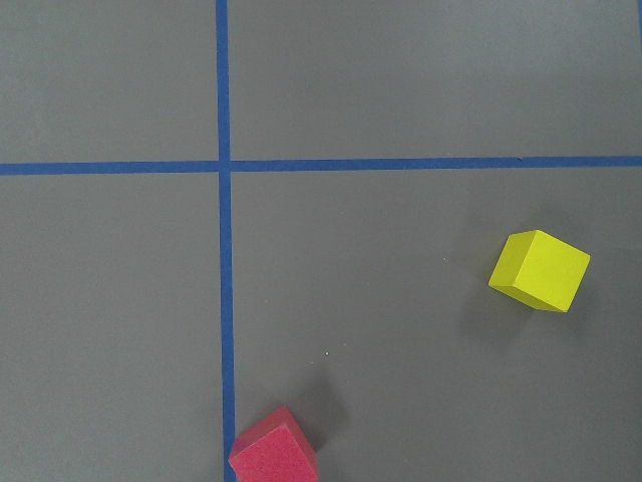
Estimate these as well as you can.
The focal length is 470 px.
| sensor-to-surface at (x=239, y=112) distance | 40.9 cm |
| the surface at (x=609, y=447) camera range | 41.3 cm |
| Distance (the surface at (x=239, y=112), the surface at (x=609, y=447)) | 44.3 cm |
| real distance the surface at (x=21, y=302) to the surface at (x=498, y=259) | 40.9 cm |
| estimated depth of the surface at (x=498, y=259) | 41.8 cm |
| the surface at (x=609, y=134) distance from the surface at (x=210, y=288) | 39.2 cm |
| depth of the surface at (x=216, y=221) | 40.1 cm |
